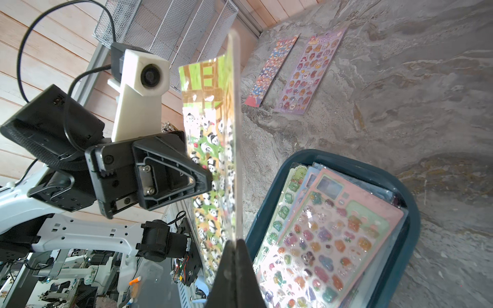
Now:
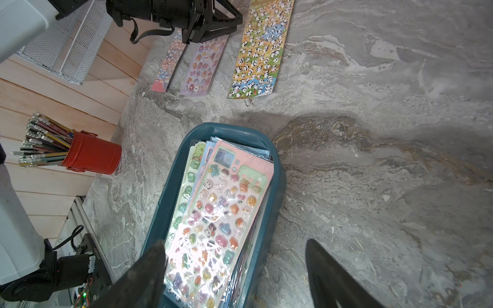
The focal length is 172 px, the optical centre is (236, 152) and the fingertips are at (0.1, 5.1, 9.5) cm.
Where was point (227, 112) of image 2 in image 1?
[328, 135]
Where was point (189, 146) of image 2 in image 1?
[290, 168]
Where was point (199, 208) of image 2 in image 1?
[297, 232]
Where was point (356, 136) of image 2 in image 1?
out of view
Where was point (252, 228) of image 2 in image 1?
[363, 274]
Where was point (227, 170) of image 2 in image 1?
[331, 201]
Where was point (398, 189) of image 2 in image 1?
out of view
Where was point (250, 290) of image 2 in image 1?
out of view
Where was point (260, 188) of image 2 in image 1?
[378, 233]
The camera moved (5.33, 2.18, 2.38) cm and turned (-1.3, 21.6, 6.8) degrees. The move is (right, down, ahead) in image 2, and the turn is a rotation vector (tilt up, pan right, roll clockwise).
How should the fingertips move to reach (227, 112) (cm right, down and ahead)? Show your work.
Match in image 1: (328, 135)
Lens distortion: small
Without the rotation = (328, 135) rotated by (1.3, -21.6, -6.8) degrees = (254, 127)
Parallax in x = 254 - 227 = 27 px
Pixels from centre = 254 - 236 = 18 px
Depth = (focal length × move right - pixels from centre × move ahead) / parallax = (172 × 5.33 - 18 × 2.38) / 27 = (916.76 - 42.84) / 27 = 873.92 / 27 = 32.4 cm
Right of the camera ≈ -1.8 cm
Down from the camera ≈ -6.9 cm
From the fingertips = (right, down, depth) - fingertips = (-1.8, -6.9, 32.4) - (0.1, 5.1, 9.5) = (-1.9, -12.0, 22.9) cm
Between the fingers? no
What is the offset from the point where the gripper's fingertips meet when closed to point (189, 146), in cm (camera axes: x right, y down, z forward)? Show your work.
Match in image 1: (290, 168)
Lens distortion: small
Without the rotation = (290, 168) rotated by (1.3, -21.6, -6.8) degrees = (225, 161)
Parallax in x = 225 - 189 = 36 px
Pixels from centre = 225 - 236 = -11 px
Depth = (focal length × move right - pixels from centre × move ahead) / parallax = (172 × 5.33 - (-11) × 2.38) / 36 = (916.76 - (-26.18)) / 36 = 942.94 / 36 = 26.2 cm
Right of the camera = (x - centre x) × depth / focal length = (189 - 236) × 26.2 / 172 = -7.2 cm
Down from the camera = (y - centre y) × depth / focal length = (146 - 152) × 26.2 / 172 = -0.9 cm
From the fingertips = (right, down, depth) - fingertips = (-7.2, -0.9, 26.2) - (0.1, 5.1, 9.5) = (-7.3, -6.0, 16.7) cm
Between the fingers? no
